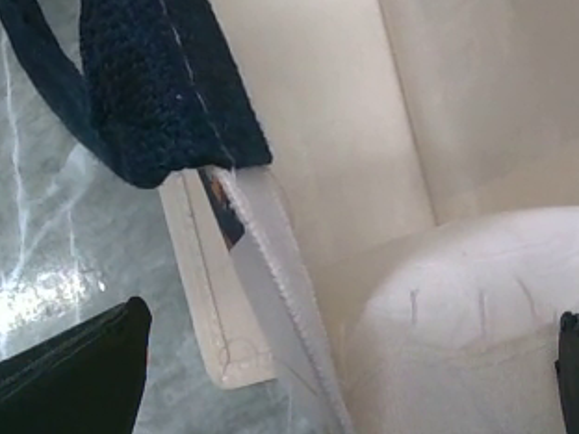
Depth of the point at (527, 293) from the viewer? The depth is 15.6 cm.
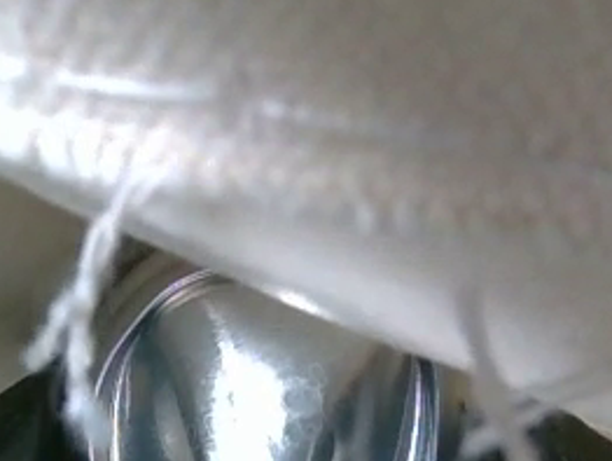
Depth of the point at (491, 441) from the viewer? The depth is 12.1 cm.
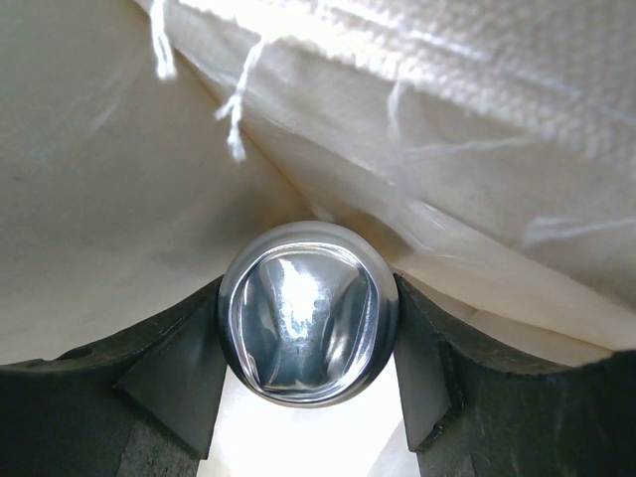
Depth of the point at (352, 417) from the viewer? The depth is 24.6 cm.
